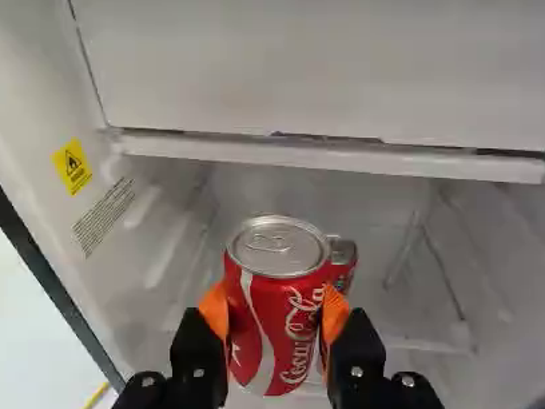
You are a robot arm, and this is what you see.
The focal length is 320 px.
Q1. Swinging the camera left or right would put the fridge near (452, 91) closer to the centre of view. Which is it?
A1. right

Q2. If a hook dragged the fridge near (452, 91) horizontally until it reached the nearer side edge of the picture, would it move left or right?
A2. right

